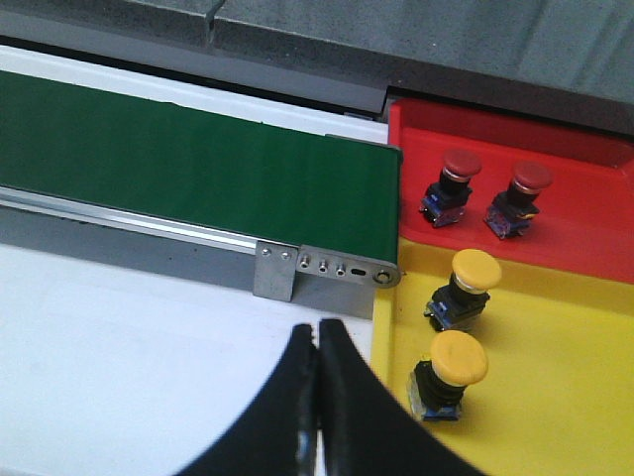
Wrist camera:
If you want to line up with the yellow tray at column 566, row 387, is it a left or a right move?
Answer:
My answer: right.
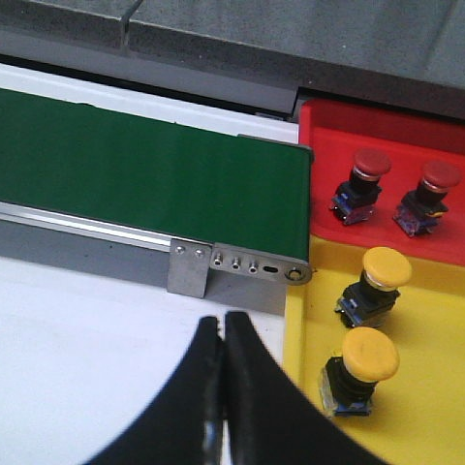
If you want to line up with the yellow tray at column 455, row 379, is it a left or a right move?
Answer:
My answer: right.
